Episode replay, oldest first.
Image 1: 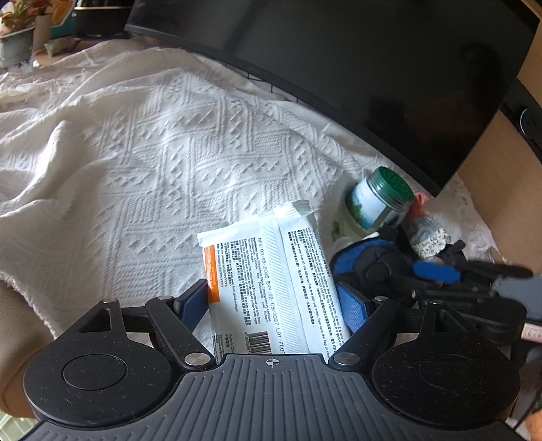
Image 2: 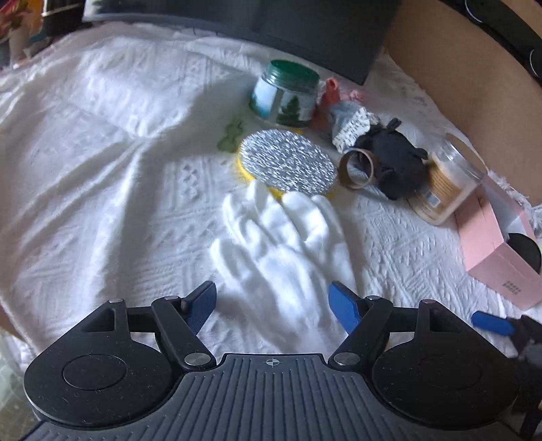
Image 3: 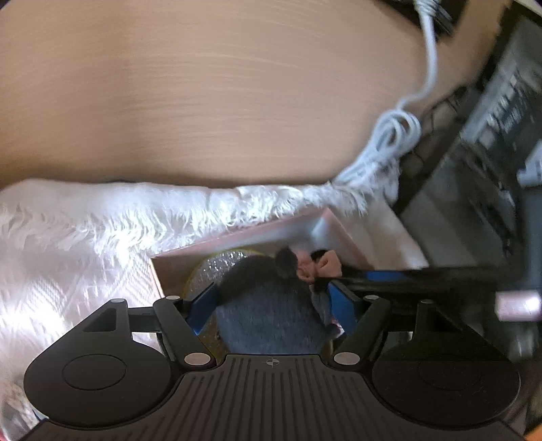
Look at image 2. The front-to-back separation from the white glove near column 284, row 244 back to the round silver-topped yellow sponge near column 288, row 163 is 6.2 cm.
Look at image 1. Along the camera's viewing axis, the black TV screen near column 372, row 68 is 29.4 cm out.
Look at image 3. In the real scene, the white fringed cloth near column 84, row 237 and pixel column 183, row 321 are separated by 15.9 cm, point to point.
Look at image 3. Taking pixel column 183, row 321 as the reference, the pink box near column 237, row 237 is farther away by 14.3 cm.
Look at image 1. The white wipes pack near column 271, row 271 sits 13.2 cm from the camera.
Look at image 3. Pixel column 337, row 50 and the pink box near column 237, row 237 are 19.8 cm apart.
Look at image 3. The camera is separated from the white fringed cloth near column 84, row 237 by 17.1 cm.
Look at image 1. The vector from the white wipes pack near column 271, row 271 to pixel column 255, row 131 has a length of 21.7 cm.
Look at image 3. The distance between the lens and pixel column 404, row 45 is 19.8 cm.
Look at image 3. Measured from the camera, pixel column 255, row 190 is 24.9 cm away.
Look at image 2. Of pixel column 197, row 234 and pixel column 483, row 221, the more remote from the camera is pixel column 483, row 221.
